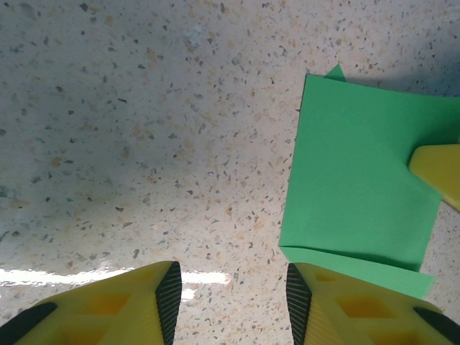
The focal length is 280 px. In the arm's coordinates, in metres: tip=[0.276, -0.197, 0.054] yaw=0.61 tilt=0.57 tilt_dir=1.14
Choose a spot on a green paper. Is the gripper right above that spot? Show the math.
Green paper: at (356, 205)
Where the gripper would land: (188, 228)
Gap right in the image ~ 0.099 m
Gap up in the image ~ 0.000 m
Image right, in the arm's axes = (cos(yaw), sin(yaw)) = (cos(0.61), sin(0.61)) = (0.820, 0.573)
Image up, in the arm's axes = (-sin(yaw), cos(yaw)) = (-0.573, 0.820)
Move = gap right * image right + gap up * image up = 0.099 * (0.820, 0.573) + 0.000 * (-0.573, 0.820) = (0.081, 0.057) m
Target = tip + move = (0.276, -0.197) + (0.081, 0.057) = (0.357, -0.140) m
Length of the move = sqrt(0.081**2 + 0.057**2) = 0.099 m
Lined up (within 0.02 m)? 0.099 >= 0.02, so no
